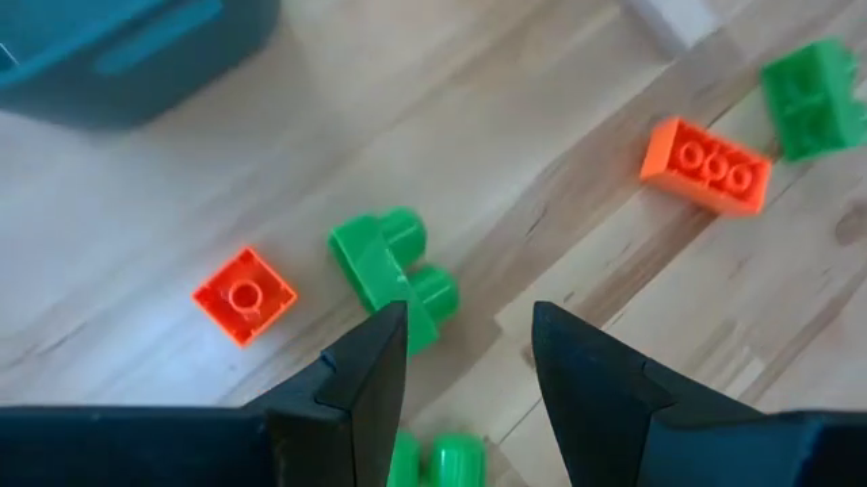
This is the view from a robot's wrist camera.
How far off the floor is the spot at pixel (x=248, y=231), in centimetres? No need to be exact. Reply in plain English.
Measured up from the floor, the spot at pixel (x=248, y=231) is at 0 cm.
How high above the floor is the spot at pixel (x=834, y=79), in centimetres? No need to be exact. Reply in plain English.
Measured up from the floor, the spot at pixel (x=834, y=79) is at 3 cm.
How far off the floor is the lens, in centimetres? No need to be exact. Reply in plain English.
The lens's height over the floor is 22 cm.
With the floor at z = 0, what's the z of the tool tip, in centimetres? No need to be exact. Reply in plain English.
To bring its tips level with the floor, the hand must descend 11 cm.
